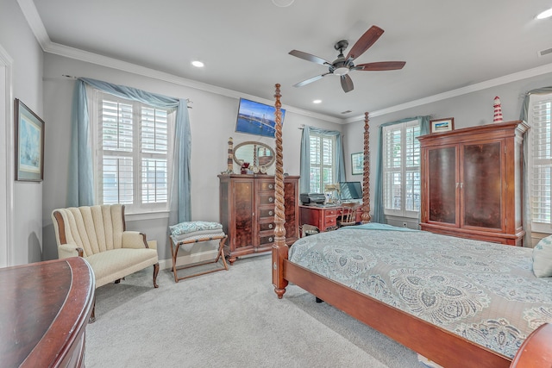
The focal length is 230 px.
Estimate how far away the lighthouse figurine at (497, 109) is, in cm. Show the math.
Edges: (497, 96), (497, 122)
Physical size ≈ 37.3 cm
Apparent size = 122 - 96 = 26 px
Distance = focal length * physical size / apparent size = 230 * 37.3 / 26 = 330.0 cm
